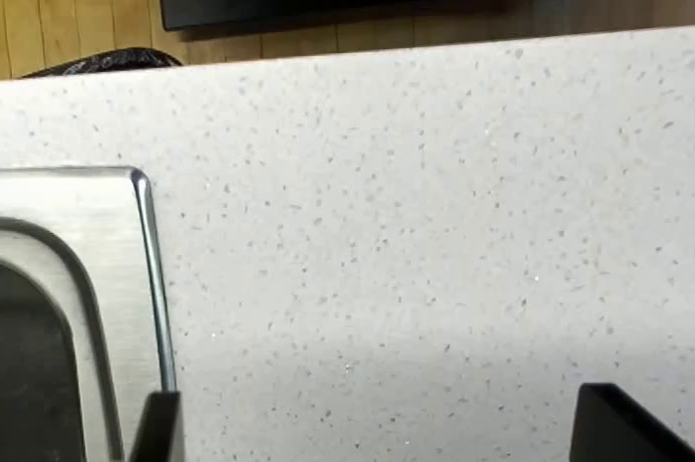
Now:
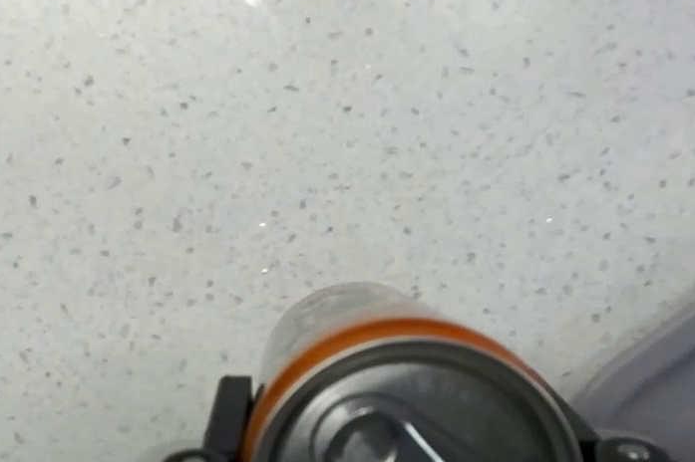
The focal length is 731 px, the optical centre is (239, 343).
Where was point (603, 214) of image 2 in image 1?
hidden
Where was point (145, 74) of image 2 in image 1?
[341, 412]
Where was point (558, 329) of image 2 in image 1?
out of view
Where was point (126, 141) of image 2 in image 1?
[334, 455]
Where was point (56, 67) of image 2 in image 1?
[283, 416]
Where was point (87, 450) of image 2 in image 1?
out of view
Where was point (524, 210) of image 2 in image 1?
hidden
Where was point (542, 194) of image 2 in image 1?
hidden
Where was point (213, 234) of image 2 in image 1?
out of view
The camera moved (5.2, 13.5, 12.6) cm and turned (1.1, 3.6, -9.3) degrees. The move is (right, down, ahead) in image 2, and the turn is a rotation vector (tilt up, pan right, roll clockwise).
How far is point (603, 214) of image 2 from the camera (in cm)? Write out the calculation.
In image 1: hidden, so can't triangulate
Depth by eye ≈ 23.7 cm
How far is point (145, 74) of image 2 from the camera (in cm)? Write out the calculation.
In image 1: (341, 412)
Lens distortion: small
With the camera's turn undone = (341, 412) rotated by (-1.1, -3.6, 9.3) degrees = (281, 437)
Shift in y = 437 - 74 = 363 px
Pixels from centre = 437 - 343 = 94 px
Depth = (focal length * move down - pixels from centre * move ahead) / shift = (731 * 13.5 - 94 * 12.6) / 363 = (9868.5 - 1184.4) / 363 = 8684.1 / 363 = 23.9 cm
